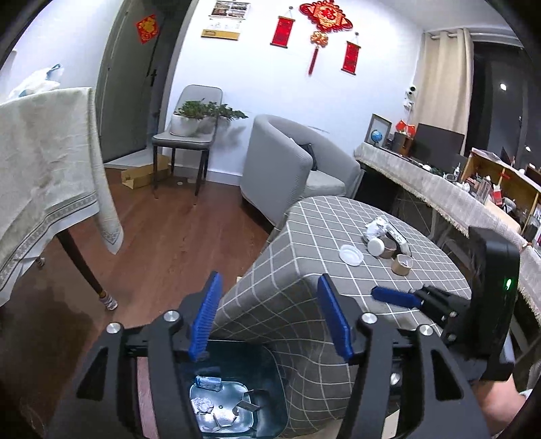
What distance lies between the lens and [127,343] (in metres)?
0.057

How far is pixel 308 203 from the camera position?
1.473 feet

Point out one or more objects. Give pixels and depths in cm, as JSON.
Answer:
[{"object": "checked table", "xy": [304, 304], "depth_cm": 26.9}, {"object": "bin", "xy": [237, 398], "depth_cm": 44.0}]

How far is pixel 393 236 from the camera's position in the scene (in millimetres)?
342

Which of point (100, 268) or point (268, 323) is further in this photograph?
point (100, 268)

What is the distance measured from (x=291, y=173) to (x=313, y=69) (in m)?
1.088

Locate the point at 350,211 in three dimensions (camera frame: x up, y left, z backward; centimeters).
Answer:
(3.0, -19.9, -48.1)

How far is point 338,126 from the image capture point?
5.264 feet

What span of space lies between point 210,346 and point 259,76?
1.729m

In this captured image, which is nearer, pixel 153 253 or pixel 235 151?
pixel 153 253

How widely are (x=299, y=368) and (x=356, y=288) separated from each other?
170 millimetres

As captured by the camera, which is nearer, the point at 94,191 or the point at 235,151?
the point at 94,191

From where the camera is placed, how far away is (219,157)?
167.8cm

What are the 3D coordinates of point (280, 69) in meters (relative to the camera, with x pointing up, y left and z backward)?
(1.232, -0.094, -1.324)

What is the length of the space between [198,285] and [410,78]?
246.1cm

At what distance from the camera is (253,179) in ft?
4.174

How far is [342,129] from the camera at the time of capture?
1.620 m

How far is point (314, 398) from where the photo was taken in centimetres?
21.2
